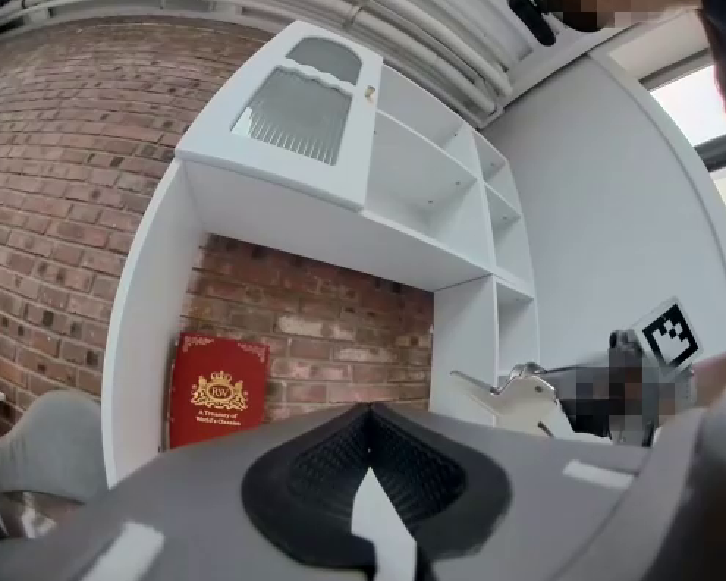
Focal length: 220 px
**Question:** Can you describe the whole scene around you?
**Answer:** A white shelving unit with a glass-fronted cabinet and open compartments stands against a red brick wall, and a red book with gold decoration rests in its lower opening. Dark gripper jaws are at the bottom, with another gripper-like device carrying a black-and-white square marker on the right. There is a grey chair on the left, pipes along the ceiling and a window at the upper right.

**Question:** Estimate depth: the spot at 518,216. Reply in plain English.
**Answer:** About 0.755 metres.

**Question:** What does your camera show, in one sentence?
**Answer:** A gripper with dark jaws is in front of a white shelving unit against a brick wall, with a red book standing inside the unit.

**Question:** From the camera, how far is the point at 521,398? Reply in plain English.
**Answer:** The depth is 0.198 metres.

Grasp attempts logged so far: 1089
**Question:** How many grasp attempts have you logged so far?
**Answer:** 1089 grasp attempts

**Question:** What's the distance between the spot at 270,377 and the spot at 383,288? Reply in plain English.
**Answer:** Best guess: 0.442 metres.

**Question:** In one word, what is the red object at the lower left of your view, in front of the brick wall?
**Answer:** Book

